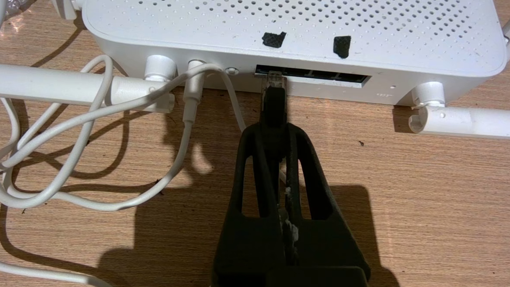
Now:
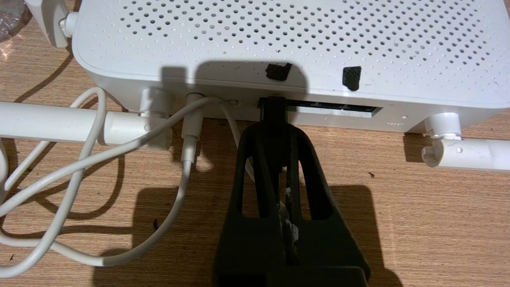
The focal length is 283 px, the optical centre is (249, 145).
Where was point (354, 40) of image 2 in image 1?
[345, 13]
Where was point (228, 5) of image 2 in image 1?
out of view
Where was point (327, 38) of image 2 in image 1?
[320, 10]
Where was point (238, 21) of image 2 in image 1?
out of view
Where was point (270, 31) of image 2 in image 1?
[266, 4]
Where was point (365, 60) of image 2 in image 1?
[354, 31]
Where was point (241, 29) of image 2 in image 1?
[240, 1]
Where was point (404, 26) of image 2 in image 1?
[392, 1]
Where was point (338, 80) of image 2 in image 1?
[329, 48]
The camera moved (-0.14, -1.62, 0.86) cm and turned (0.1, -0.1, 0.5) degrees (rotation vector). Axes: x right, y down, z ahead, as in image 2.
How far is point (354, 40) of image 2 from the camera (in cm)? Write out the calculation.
Same point in image 1: (345, 13)
Lens distortion: small
Corrected for the turn = (345, 13) rotated by (-0.1, 0.1, -0.5) degrees = (344, 13)
Parallax in y = 13 − 40 = -27 px
Pixels from centre = 13 − 145 = -132 px
Depth = (focal length × move down − pixels from centre × move ahead) / parallax = (283 × (-1.62) − (-132) × 0.86) / (-27) = (-458.46 − (-113.52)) / (-27) = -344.94 / (-27) = 12.8 cm
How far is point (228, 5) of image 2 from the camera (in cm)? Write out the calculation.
Same point in image 1: out of view, so can't triangulate
Depth ≈ 12.2 cm
